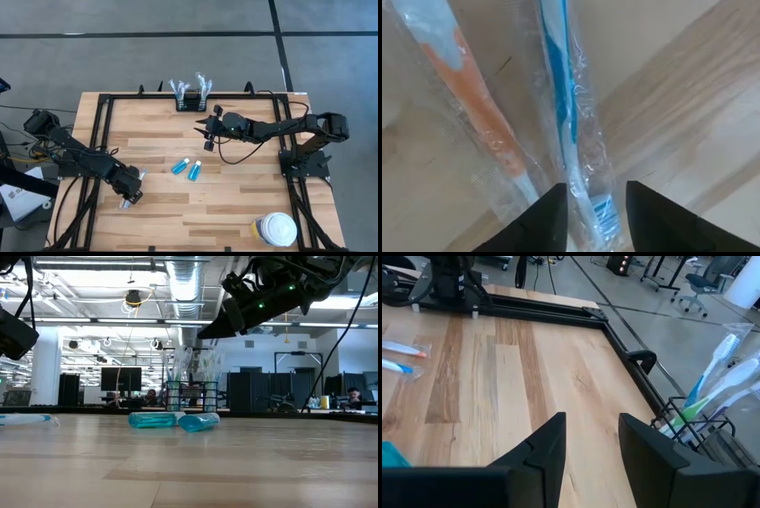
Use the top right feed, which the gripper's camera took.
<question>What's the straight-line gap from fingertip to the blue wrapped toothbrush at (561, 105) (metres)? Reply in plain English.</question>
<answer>Measured at the fingertips, my distance to the blue wrapped toothbrush at (561, 105) is 0.033 metres.</answer>
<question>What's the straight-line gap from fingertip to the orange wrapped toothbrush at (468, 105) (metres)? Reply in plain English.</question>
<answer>Measured at the fingertips, my distance to the orange wrapped toothbrush at (468, 105) is 0.056 metres.</answer>
